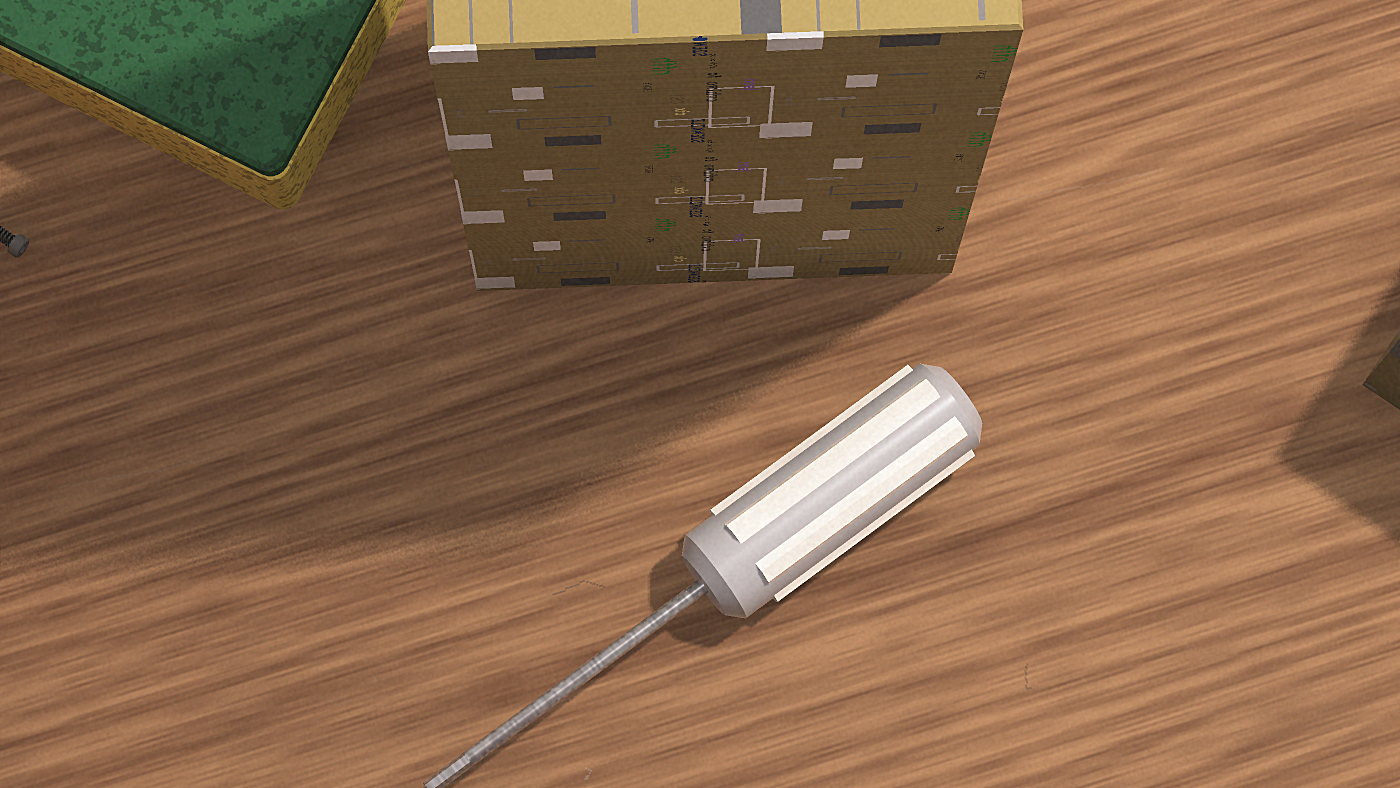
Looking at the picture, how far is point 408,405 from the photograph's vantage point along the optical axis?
2.844 ft

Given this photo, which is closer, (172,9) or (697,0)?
(697,0)

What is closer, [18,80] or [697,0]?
[697,0]

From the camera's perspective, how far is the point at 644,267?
0.856 meters

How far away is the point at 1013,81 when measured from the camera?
0.881 m

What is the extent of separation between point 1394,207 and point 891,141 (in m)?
0.157

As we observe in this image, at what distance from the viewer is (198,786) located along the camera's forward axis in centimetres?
85.2

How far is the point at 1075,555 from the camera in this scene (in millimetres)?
862

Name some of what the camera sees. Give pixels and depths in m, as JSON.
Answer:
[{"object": "screwdriver", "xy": [796, 516], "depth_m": 0.841}]

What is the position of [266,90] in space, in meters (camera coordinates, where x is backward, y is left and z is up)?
(-0.843, 0.086, 0.060)

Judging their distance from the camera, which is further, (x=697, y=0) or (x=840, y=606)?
(x=840, y=606)

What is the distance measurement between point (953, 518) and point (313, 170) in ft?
0.491

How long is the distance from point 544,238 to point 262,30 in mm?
73

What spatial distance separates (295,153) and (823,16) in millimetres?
185

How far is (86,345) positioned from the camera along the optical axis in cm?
86.9

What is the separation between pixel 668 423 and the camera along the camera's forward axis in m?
0.867

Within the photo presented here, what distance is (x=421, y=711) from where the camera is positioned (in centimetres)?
85.5

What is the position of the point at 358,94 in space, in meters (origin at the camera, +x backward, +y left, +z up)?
(-0.880, 0.071, 0.062)
